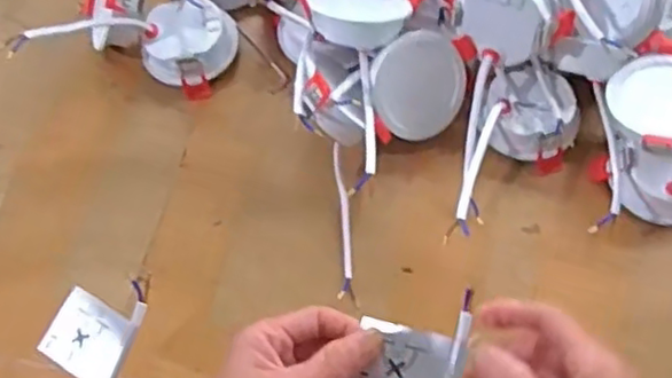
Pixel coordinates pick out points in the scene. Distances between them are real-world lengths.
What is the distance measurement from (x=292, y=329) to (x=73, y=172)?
0.22 m

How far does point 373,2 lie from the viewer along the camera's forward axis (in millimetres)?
525

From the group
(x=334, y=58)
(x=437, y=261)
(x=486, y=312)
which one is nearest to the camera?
(x=486, y=312)

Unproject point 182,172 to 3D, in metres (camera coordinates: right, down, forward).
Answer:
(-0.108, -0.012, 0.531)

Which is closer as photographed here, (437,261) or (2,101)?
(437,261)

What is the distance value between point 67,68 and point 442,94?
284 mm

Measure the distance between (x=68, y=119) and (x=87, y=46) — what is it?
62 millimetres

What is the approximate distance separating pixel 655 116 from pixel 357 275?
0.747 feet

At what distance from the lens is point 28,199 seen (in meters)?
0.52

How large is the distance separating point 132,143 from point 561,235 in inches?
12.18

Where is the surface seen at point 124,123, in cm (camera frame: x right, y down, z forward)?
(-15.5, -4.8, 55.1)

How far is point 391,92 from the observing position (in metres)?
0.50

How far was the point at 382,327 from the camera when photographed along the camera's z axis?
1.303ft

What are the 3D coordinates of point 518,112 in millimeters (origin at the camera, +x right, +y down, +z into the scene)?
(127, -53, 509)

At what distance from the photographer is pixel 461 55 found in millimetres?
513

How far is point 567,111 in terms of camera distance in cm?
50.7

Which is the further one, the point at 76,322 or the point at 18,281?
the point at 18,281

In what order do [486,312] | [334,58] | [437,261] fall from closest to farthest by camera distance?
[486,312] → [437,261] → [334,58]

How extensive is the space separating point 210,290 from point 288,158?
11.0cm

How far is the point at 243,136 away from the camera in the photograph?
0.55 m

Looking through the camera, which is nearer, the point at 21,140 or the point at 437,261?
the point at 437,261

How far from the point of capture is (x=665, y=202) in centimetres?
48.6

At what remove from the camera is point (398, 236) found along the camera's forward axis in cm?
50.1
